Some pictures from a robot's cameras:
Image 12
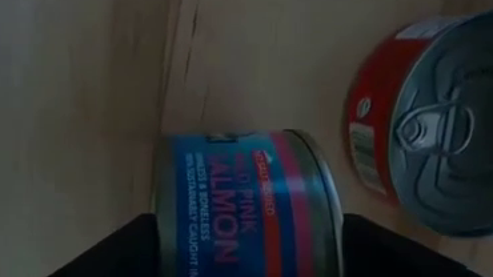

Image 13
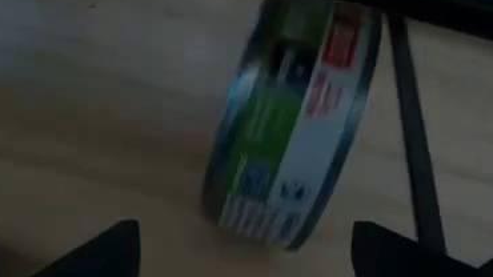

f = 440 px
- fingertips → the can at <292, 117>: 31 millimeters.
